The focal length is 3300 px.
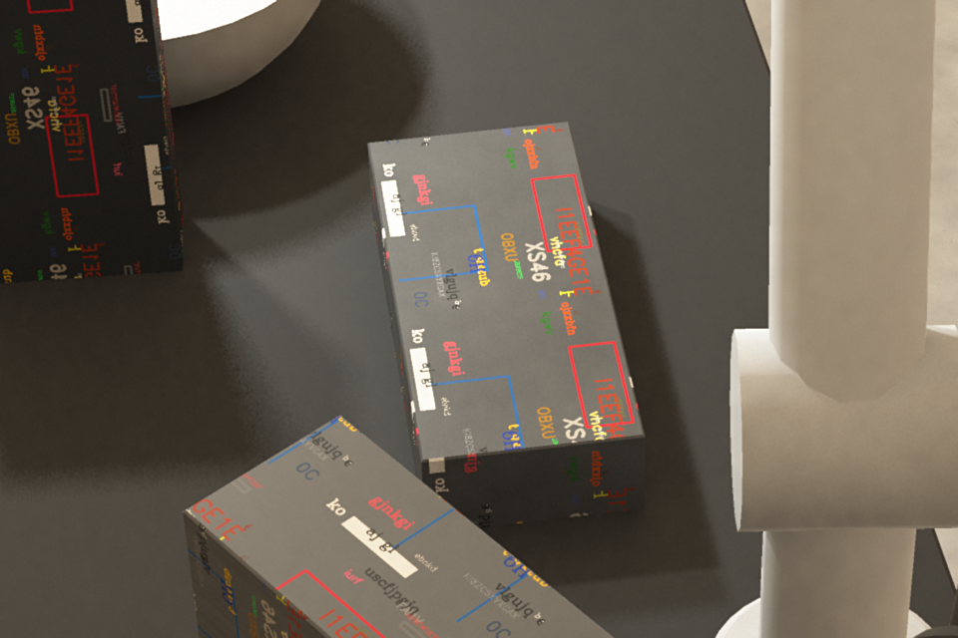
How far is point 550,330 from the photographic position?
1289 mm

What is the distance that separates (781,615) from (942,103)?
5.664ft

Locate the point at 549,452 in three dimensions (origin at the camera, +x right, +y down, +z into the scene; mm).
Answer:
(26, 50, 1244)

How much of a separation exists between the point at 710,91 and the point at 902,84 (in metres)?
0.445

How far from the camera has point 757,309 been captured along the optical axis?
135.4 cm

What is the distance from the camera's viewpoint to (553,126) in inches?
54.35

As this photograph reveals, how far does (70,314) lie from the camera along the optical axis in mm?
1363

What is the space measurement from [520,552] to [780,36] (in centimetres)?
30.4

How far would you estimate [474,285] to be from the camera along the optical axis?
130.9cm

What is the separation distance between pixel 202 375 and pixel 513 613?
398mm

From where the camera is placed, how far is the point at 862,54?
1.008m

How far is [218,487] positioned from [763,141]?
0.304m

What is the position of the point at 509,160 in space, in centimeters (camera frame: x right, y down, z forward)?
(1.3, -6.5, 136.5)

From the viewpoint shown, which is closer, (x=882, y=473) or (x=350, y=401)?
(x=882, y=473)

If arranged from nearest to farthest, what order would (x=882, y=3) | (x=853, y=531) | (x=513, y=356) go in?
(x=882, y=3) < (x=853, y=531) < (x=513, y=356)

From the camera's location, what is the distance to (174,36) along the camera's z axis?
54.23 inches

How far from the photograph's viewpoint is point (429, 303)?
4.272 ft

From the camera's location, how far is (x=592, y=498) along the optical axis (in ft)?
4.147

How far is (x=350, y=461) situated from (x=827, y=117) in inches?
7.13

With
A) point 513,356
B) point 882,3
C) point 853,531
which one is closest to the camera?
point 882,3

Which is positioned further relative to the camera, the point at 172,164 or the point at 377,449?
the point at 172,164

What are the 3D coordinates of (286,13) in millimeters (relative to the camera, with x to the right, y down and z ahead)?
(-82, -130, 1405)

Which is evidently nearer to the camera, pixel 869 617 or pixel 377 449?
pixel 377 449
